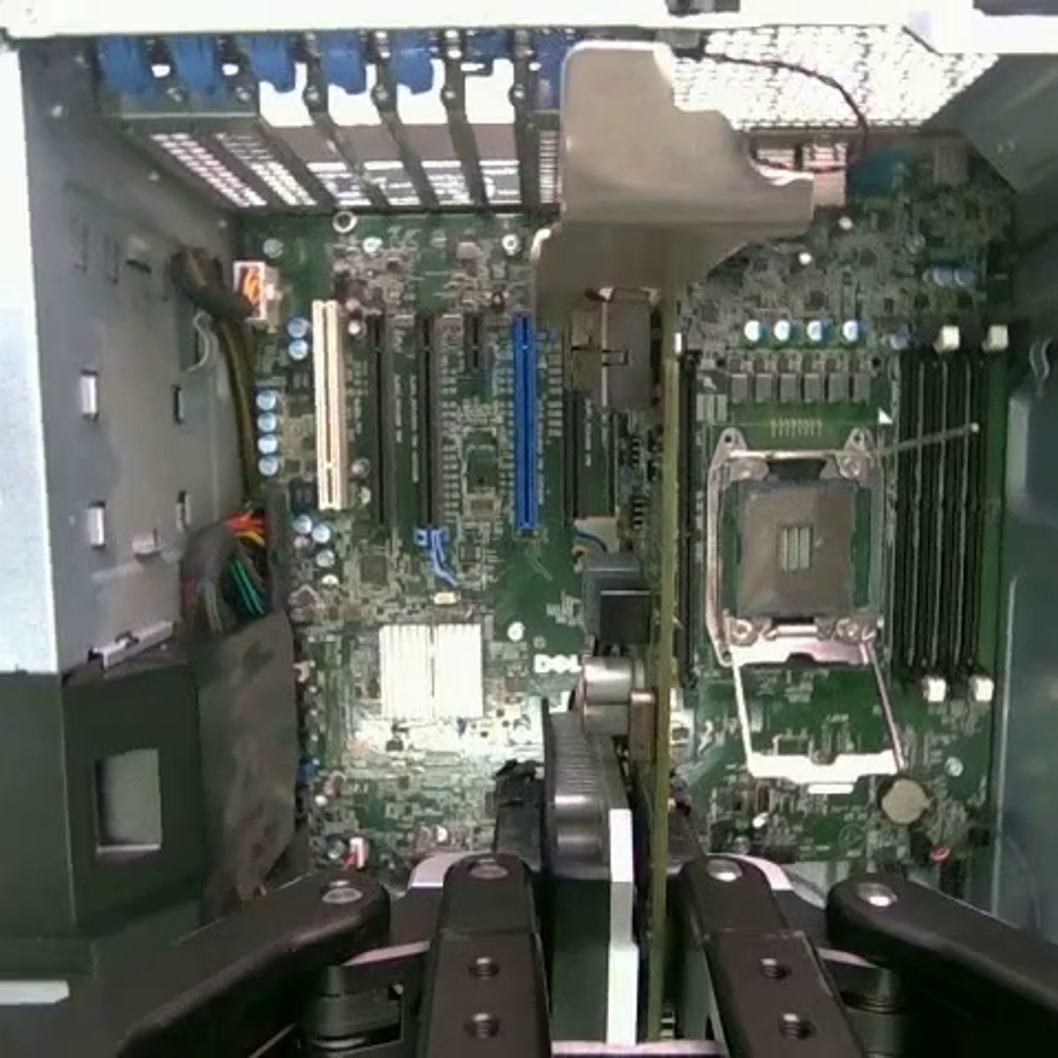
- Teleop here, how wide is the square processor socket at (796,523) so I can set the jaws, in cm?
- 5.0 cm
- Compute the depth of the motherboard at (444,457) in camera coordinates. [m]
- 0.371 m
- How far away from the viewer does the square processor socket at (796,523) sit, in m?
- 0.373 m
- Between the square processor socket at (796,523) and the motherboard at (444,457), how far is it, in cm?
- 15.4 cm
